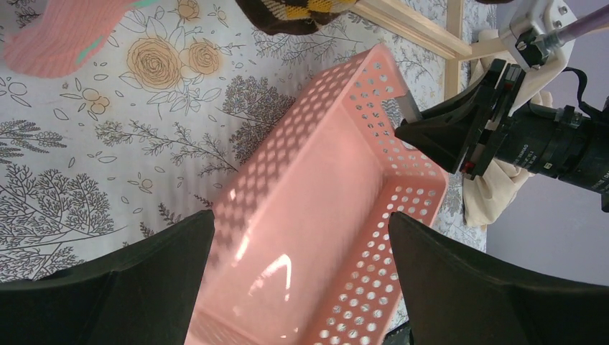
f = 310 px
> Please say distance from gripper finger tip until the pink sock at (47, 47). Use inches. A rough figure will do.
roughly 8in
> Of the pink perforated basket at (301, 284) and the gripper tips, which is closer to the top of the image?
The gripper tips
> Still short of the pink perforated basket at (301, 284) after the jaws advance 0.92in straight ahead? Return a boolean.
True
